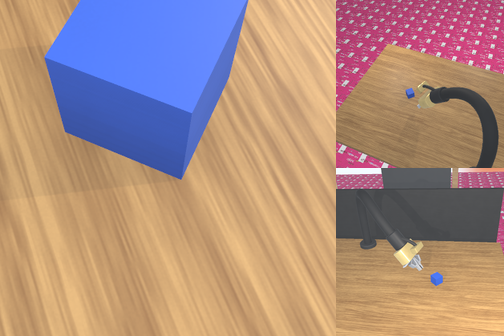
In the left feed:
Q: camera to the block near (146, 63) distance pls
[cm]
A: 12 cm
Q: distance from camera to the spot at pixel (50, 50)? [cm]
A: 12 cm
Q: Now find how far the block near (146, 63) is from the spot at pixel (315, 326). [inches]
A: 3 in
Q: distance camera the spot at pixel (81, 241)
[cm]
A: 14 cm
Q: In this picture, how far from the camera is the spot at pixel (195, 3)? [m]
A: 0.13 m
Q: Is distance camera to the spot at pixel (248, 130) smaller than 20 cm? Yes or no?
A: Yes
